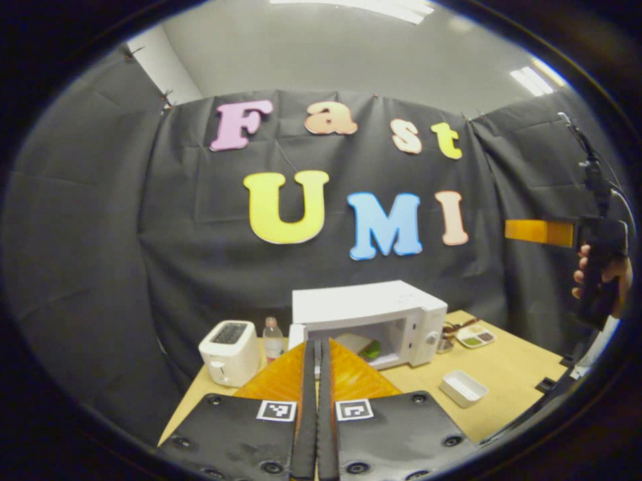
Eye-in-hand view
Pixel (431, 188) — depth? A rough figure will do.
Around 951 millimeters.

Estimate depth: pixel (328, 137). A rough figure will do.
Around 880 millimeters.

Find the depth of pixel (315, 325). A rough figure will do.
Around 471 millimeters.

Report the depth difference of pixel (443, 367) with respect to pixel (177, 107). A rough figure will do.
Around -245 millimeters.

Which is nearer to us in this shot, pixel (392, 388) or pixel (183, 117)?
Pixel (392, 388).

